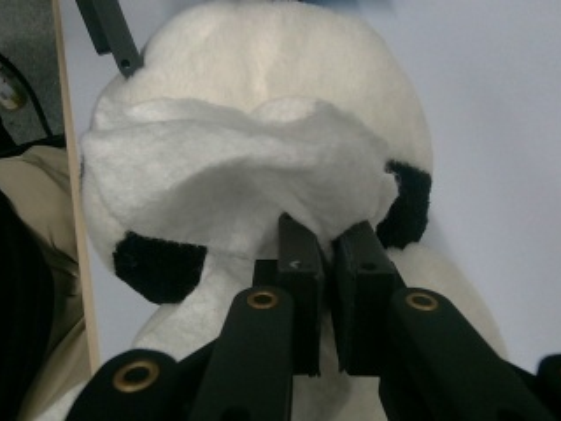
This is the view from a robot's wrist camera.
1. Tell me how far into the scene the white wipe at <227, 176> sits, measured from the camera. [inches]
About 3.4 in
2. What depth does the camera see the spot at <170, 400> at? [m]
About 0.052 m
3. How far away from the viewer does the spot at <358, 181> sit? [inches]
About 3.6 in
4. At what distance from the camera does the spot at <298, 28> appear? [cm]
About 11.9 cm
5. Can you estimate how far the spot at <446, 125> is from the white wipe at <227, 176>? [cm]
About 21.8 cm
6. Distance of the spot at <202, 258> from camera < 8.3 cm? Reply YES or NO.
NO
